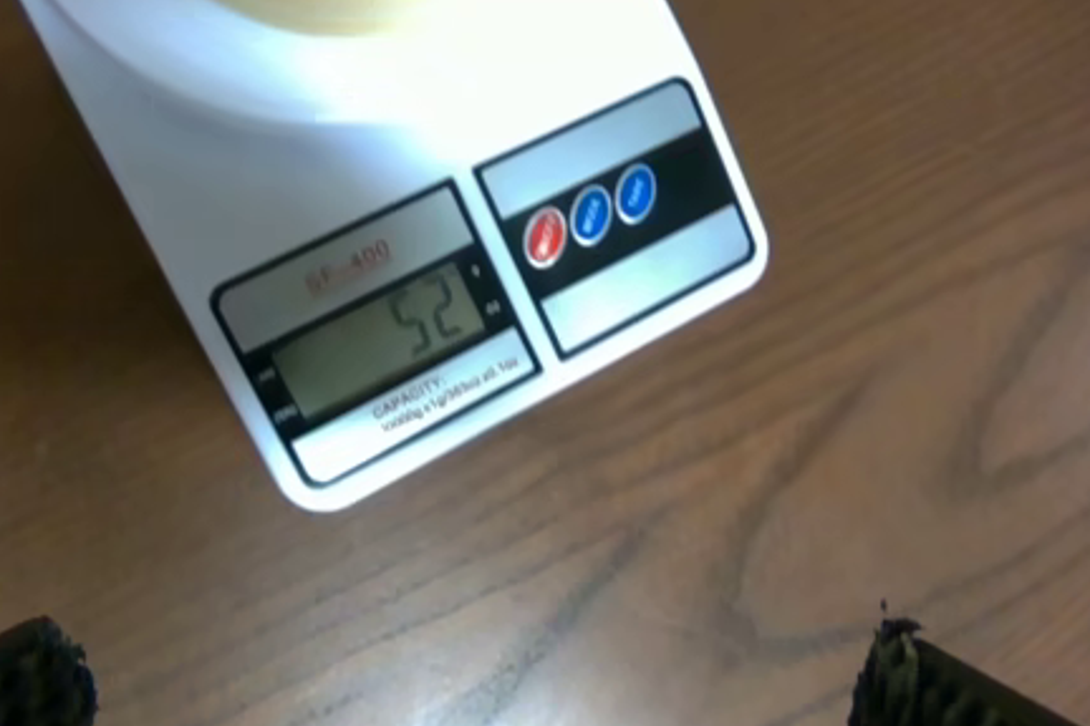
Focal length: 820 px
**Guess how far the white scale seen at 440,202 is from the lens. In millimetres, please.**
207 mm

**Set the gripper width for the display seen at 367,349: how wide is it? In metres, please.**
0.020 m

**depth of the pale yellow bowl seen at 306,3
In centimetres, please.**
15.6 cm

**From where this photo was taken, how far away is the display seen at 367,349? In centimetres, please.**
20.4 cm

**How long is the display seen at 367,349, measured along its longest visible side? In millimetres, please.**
51 mm

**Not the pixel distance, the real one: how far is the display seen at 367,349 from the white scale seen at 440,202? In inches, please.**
1.6 in

